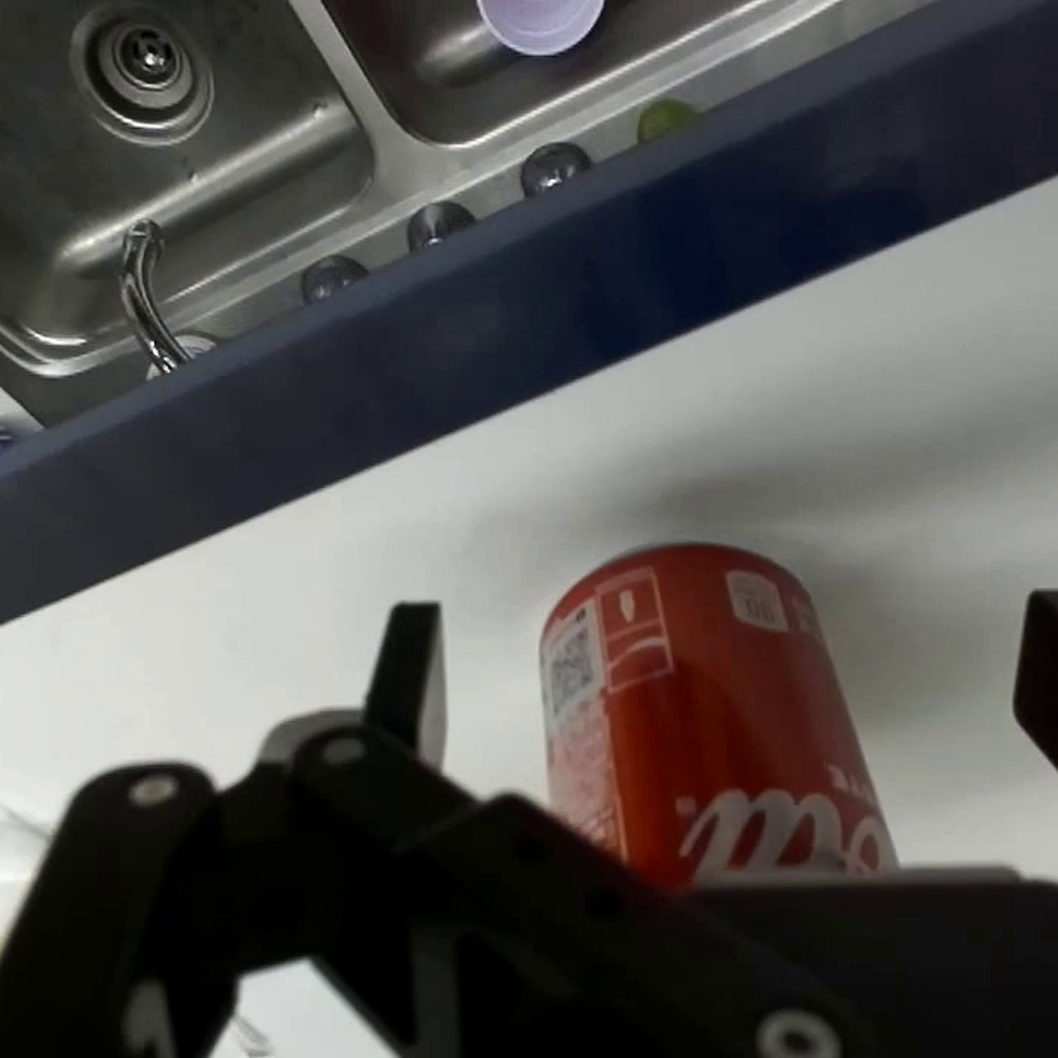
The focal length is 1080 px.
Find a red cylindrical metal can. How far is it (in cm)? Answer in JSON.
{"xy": [706, 766], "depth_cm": 15.3}
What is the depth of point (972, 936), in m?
0.089
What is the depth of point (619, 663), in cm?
17.3
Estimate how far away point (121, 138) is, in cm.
93.1
